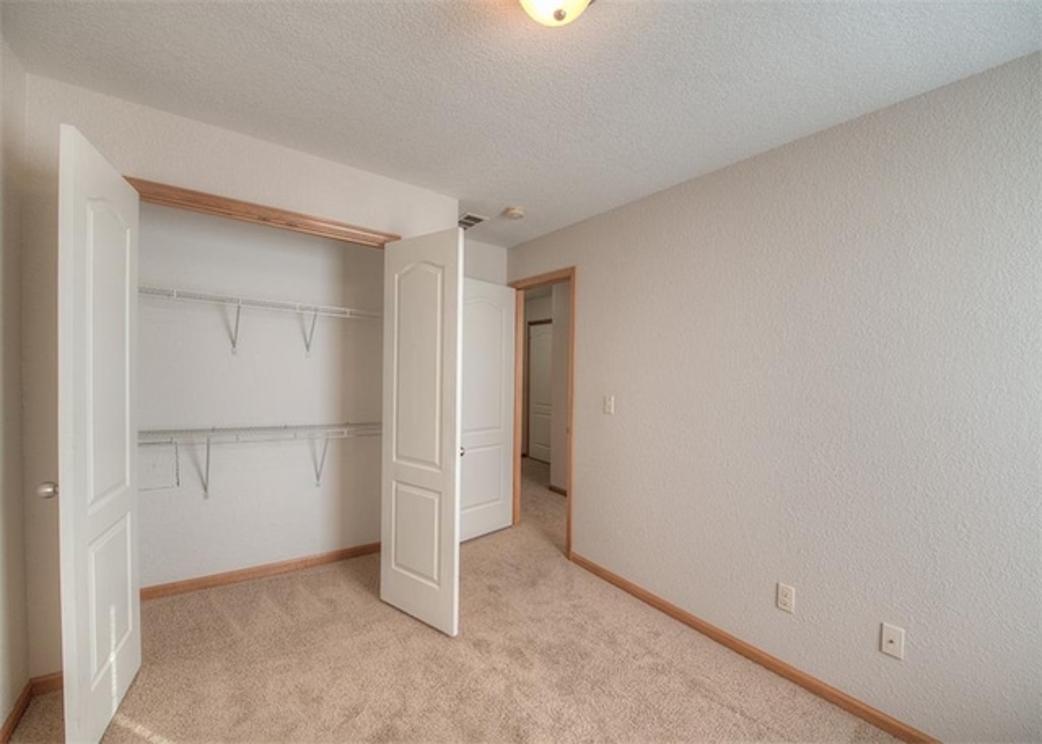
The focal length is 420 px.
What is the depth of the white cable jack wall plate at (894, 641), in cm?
164.4
